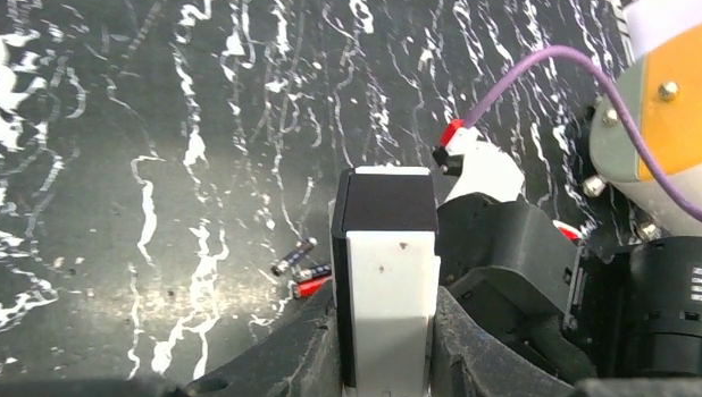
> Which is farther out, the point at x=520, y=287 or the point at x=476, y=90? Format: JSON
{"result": "point at x=476, y=90"}
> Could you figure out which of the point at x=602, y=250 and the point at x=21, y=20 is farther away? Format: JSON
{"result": "point at x=602, y=250"}
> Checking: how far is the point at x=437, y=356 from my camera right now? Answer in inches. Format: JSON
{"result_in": 3.9}
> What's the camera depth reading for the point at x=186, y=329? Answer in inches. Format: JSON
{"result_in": 14.2}
